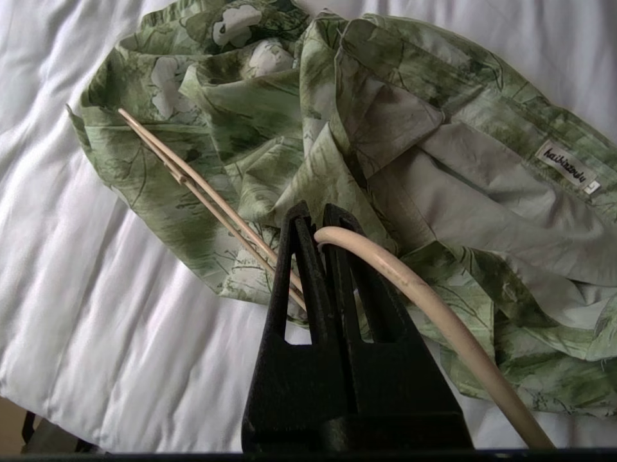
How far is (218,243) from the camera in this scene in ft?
1.167

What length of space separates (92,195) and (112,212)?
0.082 ft

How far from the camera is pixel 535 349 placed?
32.7 cm

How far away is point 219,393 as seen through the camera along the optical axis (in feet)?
1.301

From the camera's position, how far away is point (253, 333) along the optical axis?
38.5cm

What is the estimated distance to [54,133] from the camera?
37.5 cm

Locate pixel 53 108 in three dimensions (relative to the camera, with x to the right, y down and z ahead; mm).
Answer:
(-238, -114, 372)

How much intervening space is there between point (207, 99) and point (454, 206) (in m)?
0.206

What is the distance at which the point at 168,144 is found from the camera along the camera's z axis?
326 mm

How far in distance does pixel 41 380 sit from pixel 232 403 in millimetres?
204

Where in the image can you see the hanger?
(429, 301)

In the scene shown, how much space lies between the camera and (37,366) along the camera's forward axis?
0.409m

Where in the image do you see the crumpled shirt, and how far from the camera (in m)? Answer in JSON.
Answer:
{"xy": [391, 160], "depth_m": 0.314}

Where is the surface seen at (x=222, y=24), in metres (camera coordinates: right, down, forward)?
(-0.067, -0.159, 0.316)

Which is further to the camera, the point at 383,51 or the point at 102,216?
the point at 102,216

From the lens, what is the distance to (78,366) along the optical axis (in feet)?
1.327

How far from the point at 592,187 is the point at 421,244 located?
0.144 metres

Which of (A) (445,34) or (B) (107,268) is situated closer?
(A) (445,34)
